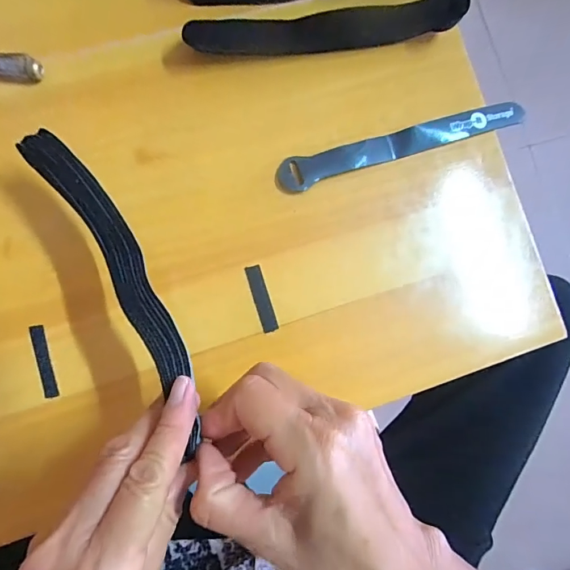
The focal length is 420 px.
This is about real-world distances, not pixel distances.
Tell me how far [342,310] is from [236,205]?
10.6cm

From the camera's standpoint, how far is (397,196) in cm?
31.3

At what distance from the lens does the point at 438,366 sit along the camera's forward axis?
30.7cm

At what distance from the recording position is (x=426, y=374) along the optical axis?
30.5 cm

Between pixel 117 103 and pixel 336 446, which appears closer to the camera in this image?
pixel 336 446

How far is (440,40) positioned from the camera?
1.075 feet

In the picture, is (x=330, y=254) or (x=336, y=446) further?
(x=330, y=254)

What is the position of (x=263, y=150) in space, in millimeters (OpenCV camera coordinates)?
(-15, -97, 306)

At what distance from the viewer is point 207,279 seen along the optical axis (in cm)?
29.1

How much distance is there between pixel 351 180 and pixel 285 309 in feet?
0.35

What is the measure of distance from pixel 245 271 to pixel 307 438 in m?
0.15

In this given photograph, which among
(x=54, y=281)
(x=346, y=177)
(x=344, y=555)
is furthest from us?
(x=346, y=177)

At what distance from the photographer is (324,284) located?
30.4 cm

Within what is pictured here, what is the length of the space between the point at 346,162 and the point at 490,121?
4.64 inches

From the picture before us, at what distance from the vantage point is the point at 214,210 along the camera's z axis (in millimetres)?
298

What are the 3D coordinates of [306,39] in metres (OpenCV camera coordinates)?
(0.016, -0.187, 0.323)

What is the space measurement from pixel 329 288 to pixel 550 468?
1.59 m

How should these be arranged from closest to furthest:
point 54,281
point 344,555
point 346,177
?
point 344,555
point 54,281
point 346,177

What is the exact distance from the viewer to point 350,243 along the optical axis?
30.8cm

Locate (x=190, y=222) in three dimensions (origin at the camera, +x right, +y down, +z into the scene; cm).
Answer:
(-6.5, -4.3, 29.4)

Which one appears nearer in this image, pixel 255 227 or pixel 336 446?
pixel 336 446

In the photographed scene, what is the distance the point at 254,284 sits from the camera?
0.30 meters

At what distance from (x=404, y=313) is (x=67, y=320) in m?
0.23
